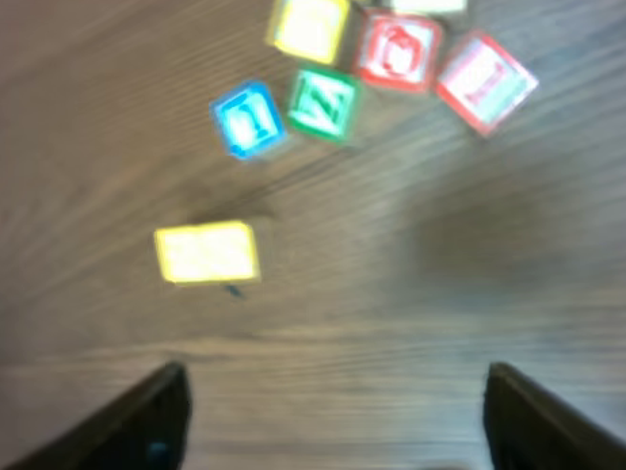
[request] Tell me which of the yellow-faced block near <207, 252> and the red-faced block near <397, 56> is more distant from the lens.
[reply] the yellow-faced block
[request] What's the grasp width for the yellow-faced block near <207, 252>?
[reply] about 30mm
[request] how wide would u say the red-faced block near <397, 56> is
[reply] about 33mm
[request] Give an estimate of the distance between the yellow-faced block near <207, 252> and the red-faced block near <397, 56>.
[reply] about 139mm
